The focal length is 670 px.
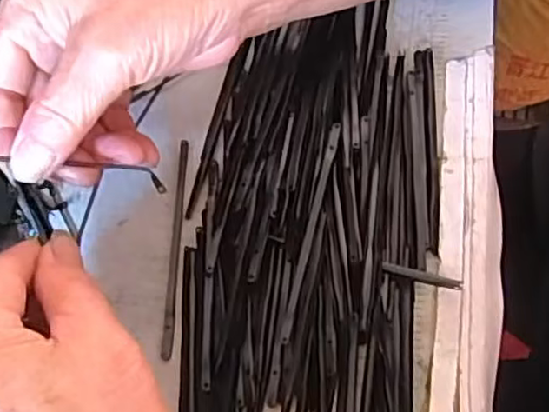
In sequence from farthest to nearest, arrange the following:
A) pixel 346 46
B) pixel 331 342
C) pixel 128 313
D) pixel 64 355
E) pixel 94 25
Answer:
pixel 346 46 > pixel 128 313 > pixel 331 342 > pixel 94 25 > pixel 64 355

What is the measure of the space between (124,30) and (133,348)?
0.106m

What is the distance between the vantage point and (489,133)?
0.965 ft

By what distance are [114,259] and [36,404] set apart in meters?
0.122

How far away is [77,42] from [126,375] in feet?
0.379

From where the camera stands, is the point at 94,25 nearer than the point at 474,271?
Yes

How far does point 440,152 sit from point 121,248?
0.148m

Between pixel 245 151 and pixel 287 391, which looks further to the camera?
pixel 245 151

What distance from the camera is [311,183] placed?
0.284 m

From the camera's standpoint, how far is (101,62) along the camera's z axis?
23.2cm

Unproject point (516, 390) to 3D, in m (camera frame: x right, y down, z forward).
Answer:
(0.128, 0.098, 0.347)

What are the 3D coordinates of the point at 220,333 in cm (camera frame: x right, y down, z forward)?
(-2.2, 5.1, 26.9)

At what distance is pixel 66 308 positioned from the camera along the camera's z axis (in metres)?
0.216

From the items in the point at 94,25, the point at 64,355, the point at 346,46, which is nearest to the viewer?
the point at 64,355

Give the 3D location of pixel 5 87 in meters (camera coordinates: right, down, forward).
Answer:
(-0.099, -0.044, 0.252)

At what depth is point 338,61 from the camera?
31.9cm

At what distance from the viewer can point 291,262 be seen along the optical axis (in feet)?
0.886

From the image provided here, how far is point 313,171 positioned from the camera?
0.286 meters

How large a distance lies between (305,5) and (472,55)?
87mm

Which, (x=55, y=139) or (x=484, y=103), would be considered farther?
(x=484, y=103)

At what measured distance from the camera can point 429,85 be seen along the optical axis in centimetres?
30.8

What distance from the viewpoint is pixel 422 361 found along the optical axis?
0.857ft

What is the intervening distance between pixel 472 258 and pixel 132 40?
15.8 cm
